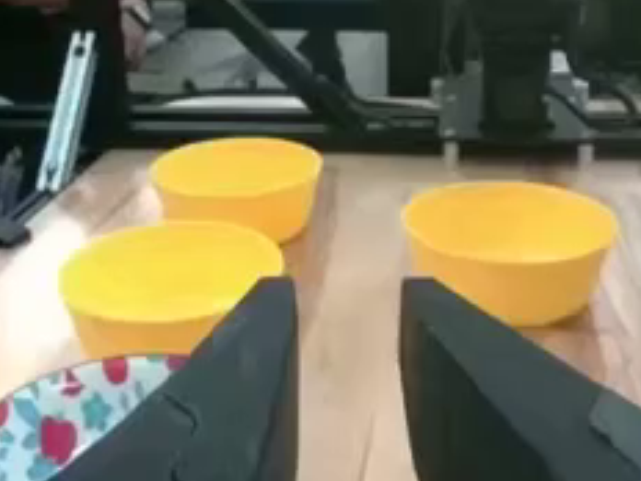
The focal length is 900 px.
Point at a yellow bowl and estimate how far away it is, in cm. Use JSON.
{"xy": [498, 219], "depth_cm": 55.5}
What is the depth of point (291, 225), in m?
0.600
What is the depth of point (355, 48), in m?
1.325
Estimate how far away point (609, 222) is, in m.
0.500
